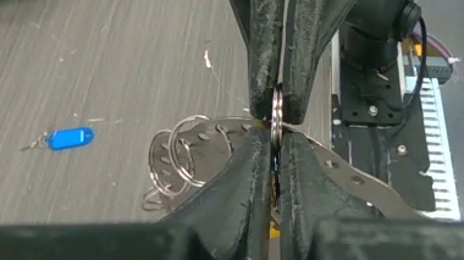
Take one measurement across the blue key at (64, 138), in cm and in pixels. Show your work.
Physical span ≈ 5.1 cm
Edges: (46, 141), (93, 134)
Apparent span = √((93 - 46)² + (141 - 134)²) = 48 px
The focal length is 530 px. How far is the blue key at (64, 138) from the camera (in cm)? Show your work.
Distance = focal length × physical span / apparent span = 530 × 5.1 / 48 = 56.3 cm
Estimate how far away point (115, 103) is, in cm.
61.0
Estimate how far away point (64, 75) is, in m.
0.633
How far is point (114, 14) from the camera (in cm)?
69.7
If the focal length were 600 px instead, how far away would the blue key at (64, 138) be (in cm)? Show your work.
Distance = focal length × physical span / apparent span = 600 × 5.1 / 48 = 63.8 cm
